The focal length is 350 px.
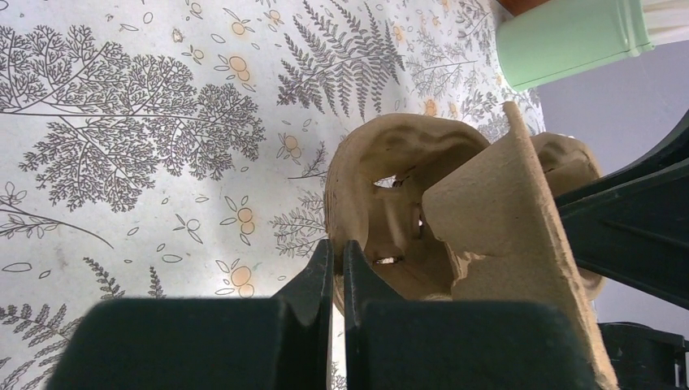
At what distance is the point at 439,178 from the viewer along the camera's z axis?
7.83 inches

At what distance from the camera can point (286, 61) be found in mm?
247

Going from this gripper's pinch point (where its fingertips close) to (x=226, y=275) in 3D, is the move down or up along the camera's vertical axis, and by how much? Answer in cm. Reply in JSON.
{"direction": "down", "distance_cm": 2.6}

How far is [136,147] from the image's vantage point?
17.8 cm

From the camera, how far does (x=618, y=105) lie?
1.908ft

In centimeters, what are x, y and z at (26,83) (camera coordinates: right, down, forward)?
(-14.1, -5.1, 15.2)

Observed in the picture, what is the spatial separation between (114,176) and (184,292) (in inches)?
2.72

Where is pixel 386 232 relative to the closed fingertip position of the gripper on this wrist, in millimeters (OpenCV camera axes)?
(25, 1, 53)

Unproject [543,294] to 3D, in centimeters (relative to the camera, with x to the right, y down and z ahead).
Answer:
(7.3, 3.5, 12.7)

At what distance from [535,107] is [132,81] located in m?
0.581

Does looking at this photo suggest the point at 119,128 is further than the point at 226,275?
No

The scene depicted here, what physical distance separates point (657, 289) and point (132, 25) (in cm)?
28.4

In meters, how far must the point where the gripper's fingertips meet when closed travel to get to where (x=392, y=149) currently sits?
0.055

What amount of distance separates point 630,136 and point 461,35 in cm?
38.4

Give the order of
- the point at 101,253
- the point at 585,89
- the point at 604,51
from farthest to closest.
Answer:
the point at 585,89 → the point at 604,51 → the point at 101,253

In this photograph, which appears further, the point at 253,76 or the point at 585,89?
the point at 585,89

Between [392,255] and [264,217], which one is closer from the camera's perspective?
[392,255]

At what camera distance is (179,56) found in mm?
198

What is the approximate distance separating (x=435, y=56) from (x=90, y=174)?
0.341m

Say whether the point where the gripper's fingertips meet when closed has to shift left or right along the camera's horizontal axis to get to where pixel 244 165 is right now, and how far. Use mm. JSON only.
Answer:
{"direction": "left", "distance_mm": 61}

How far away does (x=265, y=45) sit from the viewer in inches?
9.30

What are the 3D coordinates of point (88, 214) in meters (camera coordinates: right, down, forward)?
(-0.121, 0.007, 0.162)

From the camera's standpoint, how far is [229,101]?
21.5 cm

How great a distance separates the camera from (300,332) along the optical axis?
0.045 metres

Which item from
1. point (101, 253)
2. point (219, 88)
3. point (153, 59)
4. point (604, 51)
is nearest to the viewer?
point (101, 253)

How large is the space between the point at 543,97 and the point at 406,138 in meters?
0.573

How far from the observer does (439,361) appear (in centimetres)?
3.1
